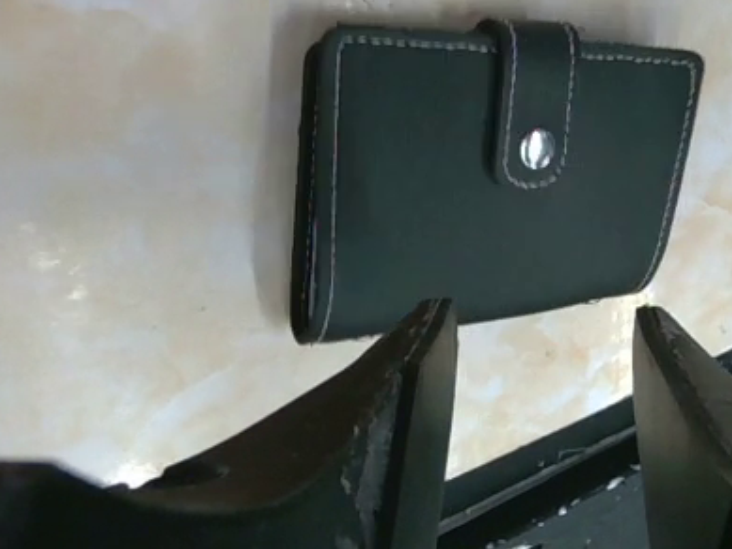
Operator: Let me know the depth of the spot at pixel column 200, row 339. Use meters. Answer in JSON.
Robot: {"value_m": 0.205}
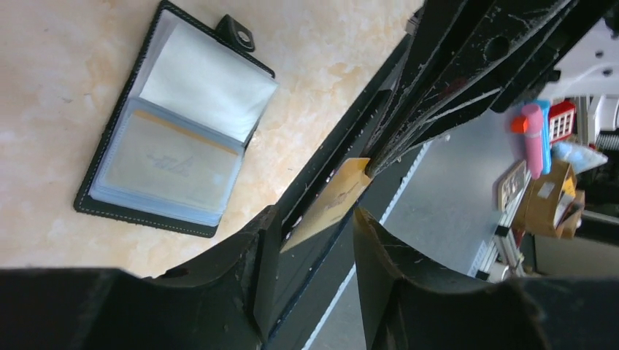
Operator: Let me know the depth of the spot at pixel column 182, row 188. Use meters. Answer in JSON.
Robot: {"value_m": 0.241}
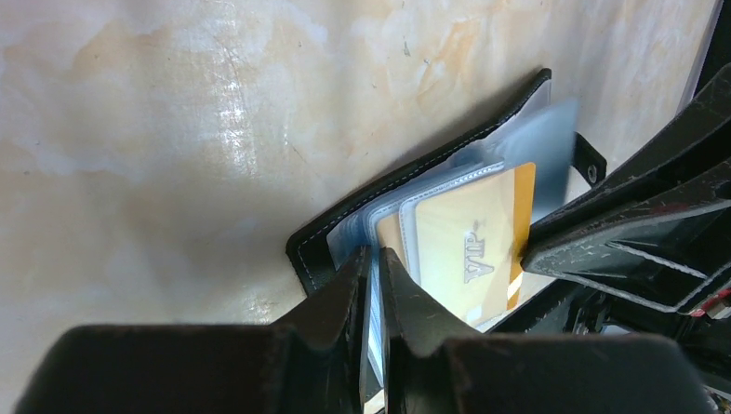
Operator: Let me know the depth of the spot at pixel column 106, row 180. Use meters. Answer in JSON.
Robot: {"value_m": 0.093}
